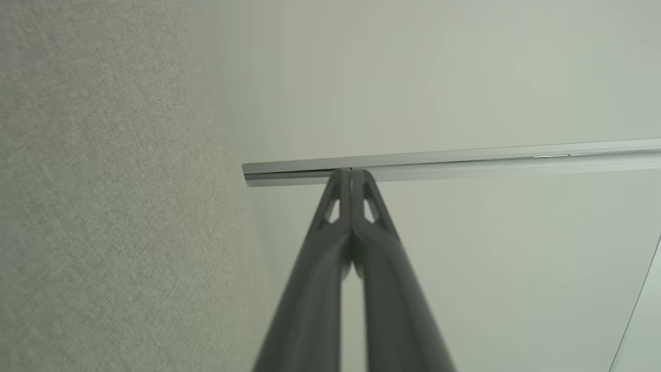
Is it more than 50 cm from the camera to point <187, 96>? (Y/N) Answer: N
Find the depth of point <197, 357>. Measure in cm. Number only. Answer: 30.5
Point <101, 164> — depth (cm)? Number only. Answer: 21.0
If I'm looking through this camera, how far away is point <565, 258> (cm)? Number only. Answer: 82.7
